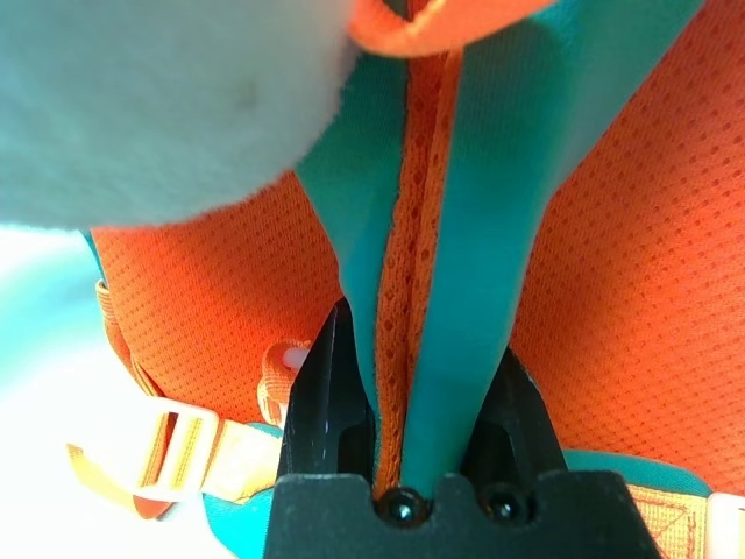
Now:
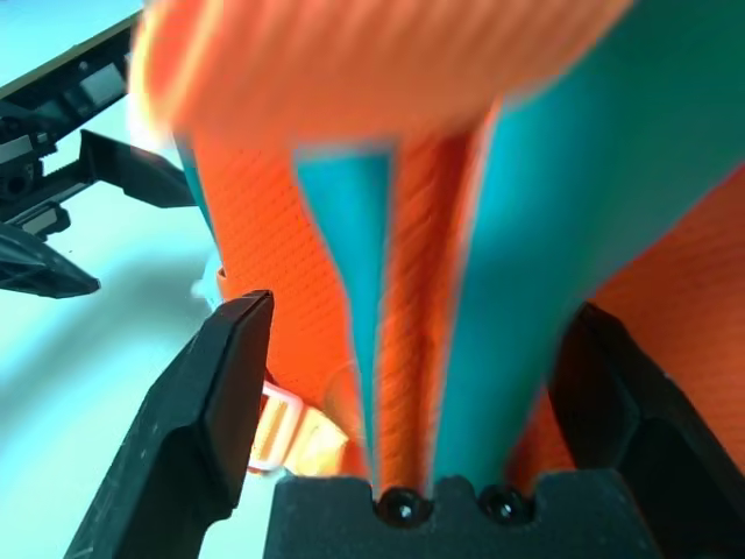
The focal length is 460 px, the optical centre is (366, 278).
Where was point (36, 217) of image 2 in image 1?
out of view
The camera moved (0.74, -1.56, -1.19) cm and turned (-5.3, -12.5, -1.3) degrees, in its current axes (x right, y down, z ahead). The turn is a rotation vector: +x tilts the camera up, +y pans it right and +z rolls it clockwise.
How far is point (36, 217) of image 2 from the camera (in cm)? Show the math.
Match in image 1: out of view, so can't triangulate
Estimated depth ≈ 22.4 cm
